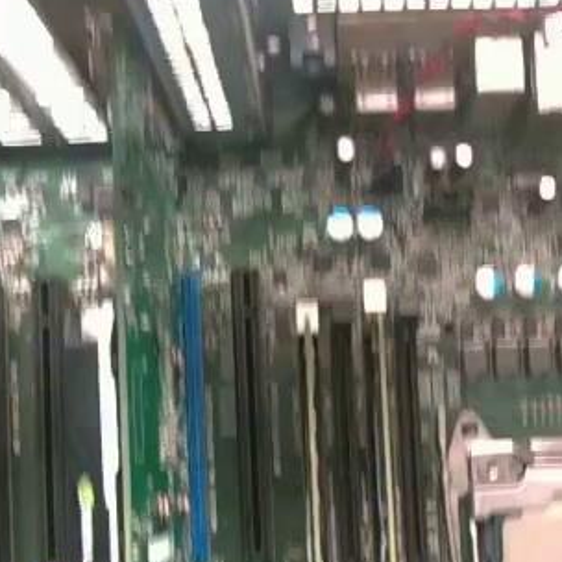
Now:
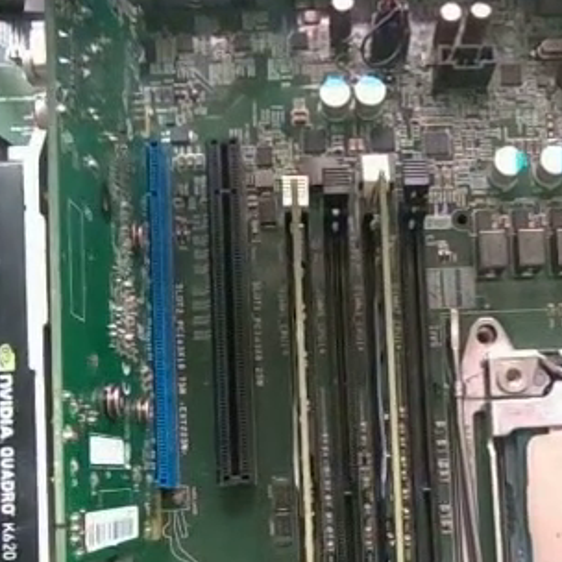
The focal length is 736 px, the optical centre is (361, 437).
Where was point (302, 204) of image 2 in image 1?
[313, 329]
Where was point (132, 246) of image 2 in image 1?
[173, 372]
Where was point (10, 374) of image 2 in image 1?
[89, 506]
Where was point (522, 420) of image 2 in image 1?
[499, 503]
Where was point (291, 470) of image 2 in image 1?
[304, 546]
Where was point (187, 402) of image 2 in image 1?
[216, 490]
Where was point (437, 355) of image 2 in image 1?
[427, 450]
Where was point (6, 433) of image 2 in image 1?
[88, 553]
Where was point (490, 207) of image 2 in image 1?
[472, 318]
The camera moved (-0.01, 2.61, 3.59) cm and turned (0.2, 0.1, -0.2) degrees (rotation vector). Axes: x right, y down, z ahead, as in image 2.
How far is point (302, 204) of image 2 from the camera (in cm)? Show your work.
Match in image 1: (313, 329)
Lens distortion: small
Corrected for the turn = (313, 329) rotated by (-0.2, -0.1, 0.2) degrees = (312, 331)
Disparity in y = 331 - 204 = 127 px
Pixels from centre = 331 - 437 = -106 px
Depth = (focal length · move down - pixels from centre · move ahead) / disparity = (736 · 2.61 - (-106) · 3.59) / 127 = (1920.96 - (-380.54)) / 127 = 2301.5 / 127 = 18.1 cm
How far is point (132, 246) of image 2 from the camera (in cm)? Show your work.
Match in image 1: (173, 372)
Lens distortion: small
Corrected for the turn = (173, 372) rotated by (-0.2, -0.1, 0.2) degrees = (172, 374)
Disparity in y = 374 - 246 = 128 px
Pixels from centre = 374 - 437 = -63 px
Depth = (focal length · move down - pixels from centre · move ahead) / disparity = (736 · 2.61 - (-63) · 3.59) / 128 = (1920.96 - (-226.17)) / 128 = 2147.13 / 128 = 16.8 cm
